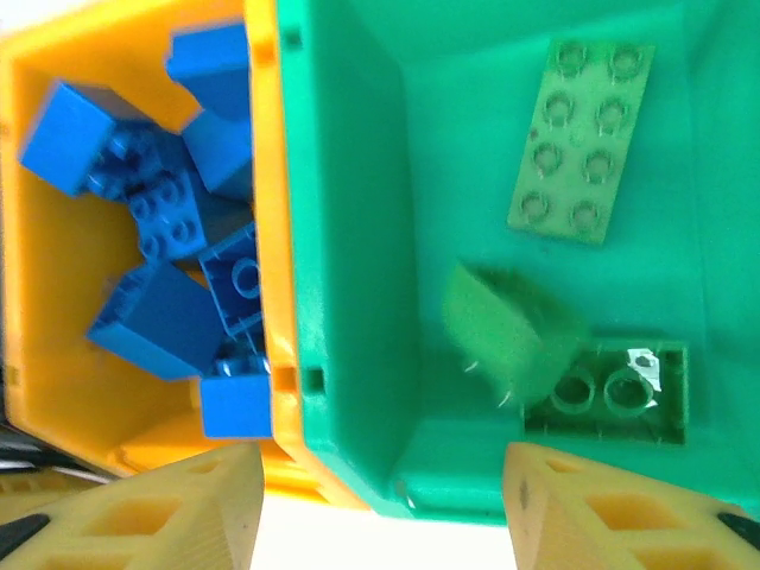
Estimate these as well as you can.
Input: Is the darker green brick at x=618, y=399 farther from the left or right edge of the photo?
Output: Left.
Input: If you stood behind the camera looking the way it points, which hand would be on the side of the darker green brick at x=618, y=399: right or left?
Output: Right.
